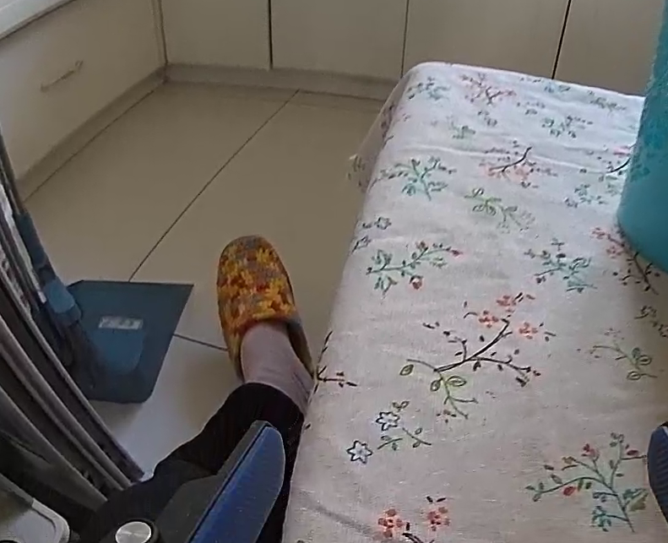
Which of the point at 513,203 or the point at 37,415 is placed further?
the point at 37,415

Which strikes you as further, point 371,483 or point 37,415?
point 37,415

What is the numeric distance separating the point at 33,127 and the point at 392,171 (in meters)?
1.081

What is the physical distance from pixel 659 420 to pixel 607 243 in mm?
126

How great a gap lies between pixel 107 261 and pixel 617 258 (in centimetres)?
90.9

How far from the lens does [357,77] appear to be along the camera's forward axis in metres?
1.293

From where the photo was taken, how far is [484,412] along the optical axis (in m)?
0.203

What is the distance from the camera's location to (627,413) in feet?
0.641

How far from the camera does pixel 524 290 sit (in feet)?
0.834

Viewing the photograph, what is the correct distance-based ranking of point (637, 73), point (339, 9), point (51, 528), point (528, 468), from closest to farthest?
point (528, 468) < point (51, 528) < point (637, 73) < point (339, 9)

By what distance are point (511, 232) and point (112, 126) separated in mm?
1352

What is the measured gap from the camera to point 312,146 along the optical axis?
3.895 feet

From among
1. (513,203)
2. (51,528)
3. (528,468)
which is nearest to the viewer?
(528,468)

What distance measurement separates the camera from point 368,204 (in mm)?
311

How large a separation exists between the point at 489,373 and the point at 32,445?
1.572ft

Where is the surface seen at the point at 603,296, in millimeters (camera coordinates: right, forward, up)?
(142, 249, -13)

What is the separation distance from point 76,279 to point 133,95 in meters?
0.704

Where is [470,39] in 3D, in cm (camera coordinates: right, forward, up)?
(29.9, 111.5, 55.5)

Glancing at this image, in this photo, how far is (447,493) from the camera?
6.98 inches

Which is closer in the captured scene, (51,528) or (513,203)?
(513,203)

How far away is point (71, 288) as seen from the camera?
871mm

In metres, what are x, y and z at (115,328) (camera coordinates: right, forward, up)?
(-0.360, 0.789, -0.086)

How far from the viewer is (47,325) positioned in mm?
577
